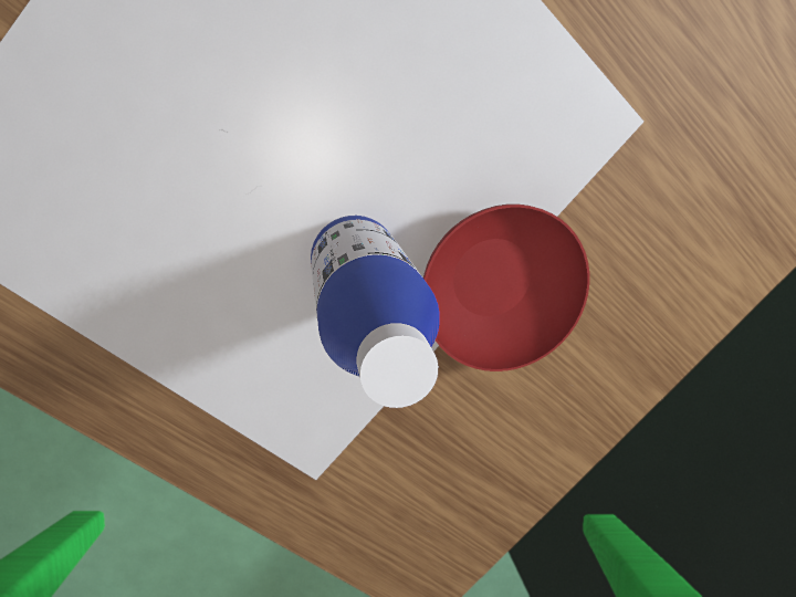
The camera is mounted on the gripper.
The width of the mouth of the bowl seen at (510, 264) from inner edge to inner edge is 4.3 inches.
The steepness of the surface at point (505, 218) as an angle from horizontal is 40°.
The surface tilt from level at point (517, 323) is 32°.
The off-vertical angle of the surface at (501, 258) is 90°.
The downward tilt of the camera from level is 69°.
